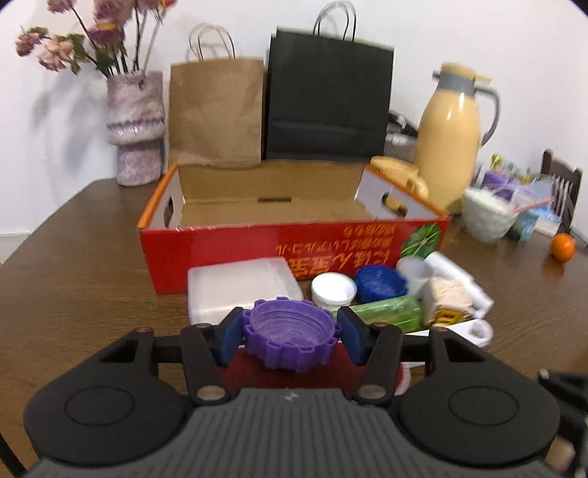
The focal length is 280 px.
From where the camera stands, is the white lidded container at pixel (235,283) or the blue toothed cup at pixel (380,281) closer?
the white lidded container
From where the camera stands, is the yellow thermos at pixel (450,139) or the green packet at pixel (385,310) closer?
the green packet
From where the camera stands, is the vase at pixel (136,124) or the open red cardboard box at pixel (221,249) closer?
the open red cardboard box
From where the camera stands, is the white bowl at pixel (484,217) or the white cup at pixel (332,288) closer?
the white cup
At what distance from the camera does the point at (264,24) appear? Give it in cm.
46 centimeters
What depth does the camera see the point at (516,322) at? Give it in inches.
9 inches
